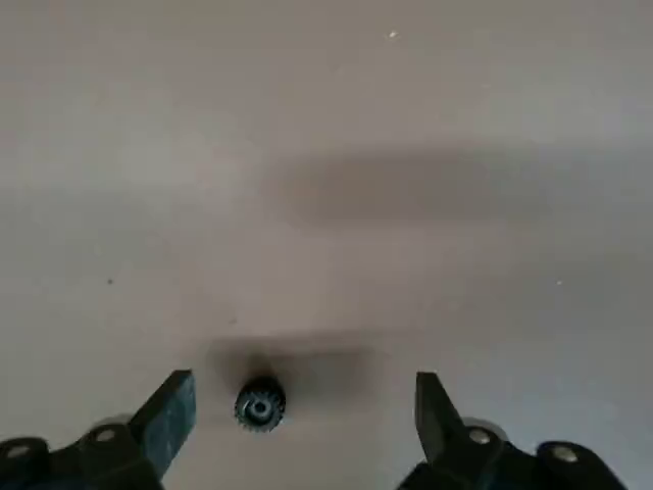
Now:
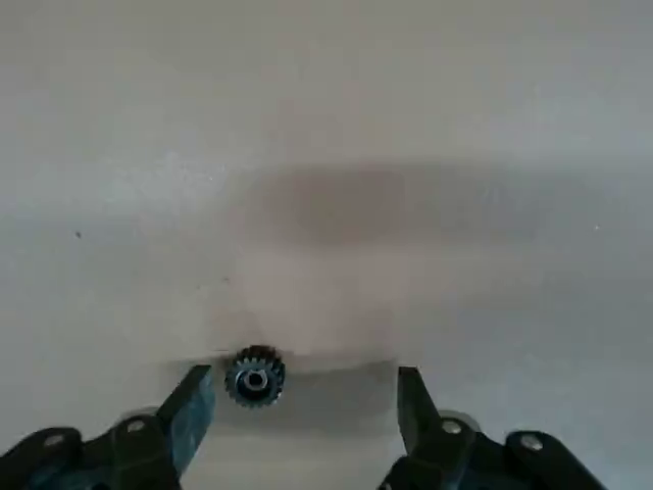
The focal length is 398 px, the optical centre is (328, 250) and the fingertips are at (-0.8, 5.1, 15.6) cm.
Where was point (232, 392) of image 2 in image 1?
[240, 418]
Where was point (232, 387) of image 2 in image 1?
[240, 414]
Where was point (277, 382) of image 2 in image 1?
[278, 410]
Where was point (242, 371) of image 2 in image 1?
[249, 401]
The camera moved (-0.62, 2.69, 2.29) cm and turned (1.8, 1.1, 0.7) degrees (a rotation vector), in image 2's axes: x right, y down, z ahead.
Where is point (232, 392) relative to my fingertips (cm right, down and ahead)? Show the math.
Same point in image 1: (240, 418)
Lens distortion: small
Without the rotation = (240, 418) rotated by (-1.8, -1.1, -0.7) degrees = (233, 435)
Shift in y = 435 − 392 = 43 px
Pixels from centre = 435 − 250 = 185 px
Depth = (focal length × move down − pixels from centre × move ahead) / shift = (398 × 2.69 − 185 × 2.29) / 43 = (1070.62 − 423.65) / 43 = 646.97 / 43 = 15.0 cm
Right of the camera = (x − centre x) × depth / focal length = (232 − 328) × 15.0 / 398 = -3.6 cm
Down from the camera = (y − centre y) × depth / focal length = (392 − 250) × 15.0 / 398 = 5.4 cm
From the fingertips = (right, down, depth) − fingertips = (-3.6, 5.4, 15.0) − (-0.8, 5.1, 15.6) = (-2.8, 0.3, -0.6) cm
Is that point where the fingertips would close? maybe
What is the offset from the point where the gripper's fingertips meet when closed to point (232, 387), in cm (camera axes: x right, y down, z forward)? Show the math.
Same point in image 1: (240, 414)
Lens distortion: small
Without the rotation = (240, 414) rotated by (-1.8, -1.1, -0.7) degrees = (233, 431)
Shift in y = 431 − 387 = 44 px
Pixels from centre = 431 − 250 = 181 px
Depth = (focal length × move down − pixels from centre × move ahead) / shift = (398 × 2.69 − 181 × 2.29) / 44 = (1070.62 − 414.49) / 44 = 656.13 / 44 = 14.9 cm
Right of the camera = (x − centre x) × depth / focal length = (232 − 328) × 14.9 / 398 = -3.6 cm
Down from the camera = (y − centre y) × depth / focal length = (387 − 250) × 14.9 / 398 = 5.1 cm
From the fingertips = (right, down, depth) − fingertips = (-3.6, 5.1, 14.9) − (-0.8, 5.1, 15.6) = (-2.8, 0.0, -0.7) cm
Is that point where the fingertips would close? maybe
